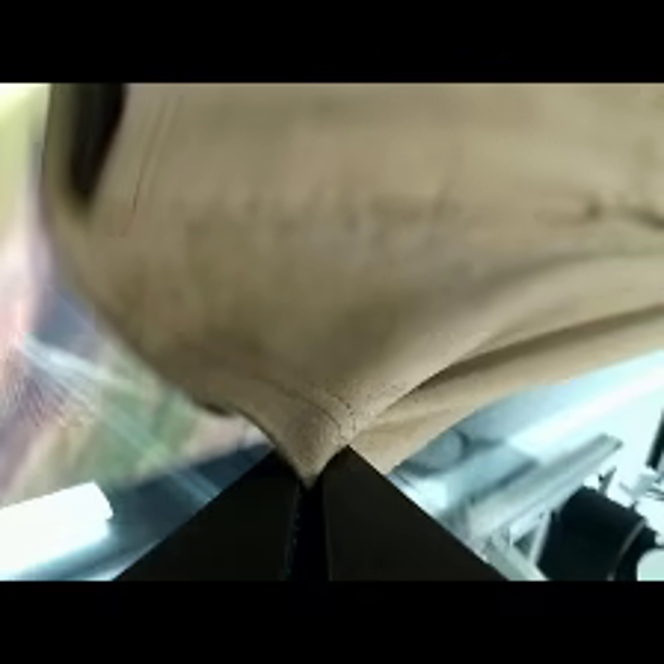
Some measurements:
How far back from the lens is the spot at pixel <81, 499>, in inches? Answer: Roughly 12.2 in
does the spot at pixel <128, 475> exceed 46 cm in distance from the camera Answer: No
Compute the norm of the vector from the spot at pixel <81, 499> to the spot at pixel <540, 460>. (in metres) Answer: Roughly 0.511 m
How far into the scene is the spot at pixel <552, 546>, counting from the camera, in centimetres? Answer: Roughly 73.9 cm
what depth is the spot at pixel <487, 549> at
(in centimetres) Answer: Roughly 62.1 cm
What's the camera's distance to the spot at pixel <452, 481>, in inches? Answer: Roughly 21.9 in
